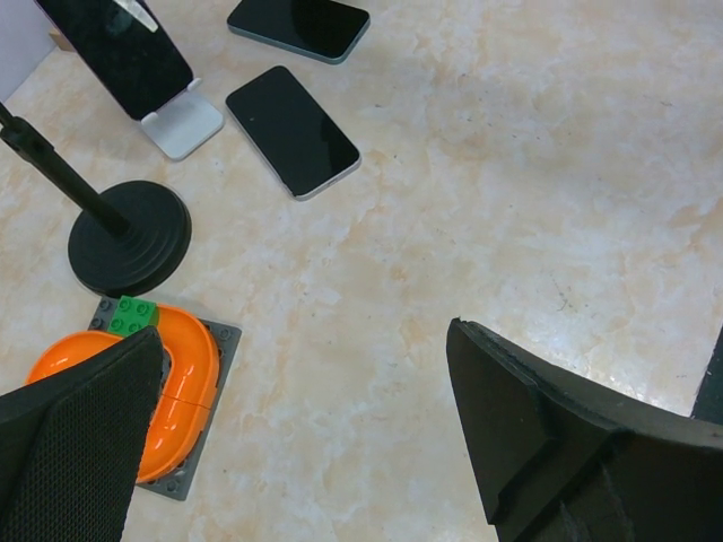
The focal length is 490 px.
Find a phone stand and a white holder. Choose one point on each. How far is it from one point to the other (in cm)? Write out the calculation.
Phone stand: pixel (131, 230), depth ~ 42.2 cm
White holder: pixel (181, 127), depth ~ 47.7 cm
Difference across the image ~ 11.0 cm
Depth difference = 47.7 - 42.2 = 5.5 cm
Straight-line distance = sqrt(difference across the image**2 + depth difference**2) = sqrt(11.0**2 + 5.5**2) = 12.3 cm
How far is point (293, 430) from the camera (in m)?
0.347
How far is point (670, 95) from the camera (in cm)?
40.0
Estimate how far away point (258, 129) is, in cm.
45.5
